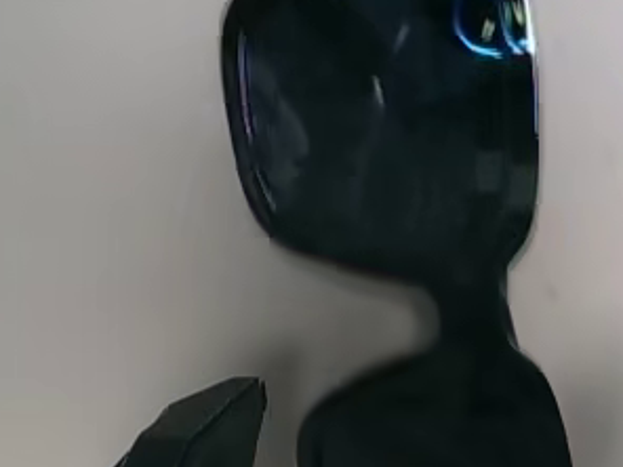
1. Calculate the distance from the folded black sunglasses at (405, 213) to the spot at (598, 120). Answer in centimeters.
4.7 cm
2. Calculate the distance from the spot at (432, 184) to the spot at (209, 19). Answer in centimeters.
4.6 cm
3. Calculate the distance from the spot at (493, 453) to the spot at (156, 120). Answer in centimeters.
8.9 cm
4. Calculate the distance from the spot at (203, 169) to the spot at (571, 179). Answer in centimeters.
7.1 cm
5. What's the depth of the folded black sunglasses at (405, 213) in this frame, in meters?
0.145 m
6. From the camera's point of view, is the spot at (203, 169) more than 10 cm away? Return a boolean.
True
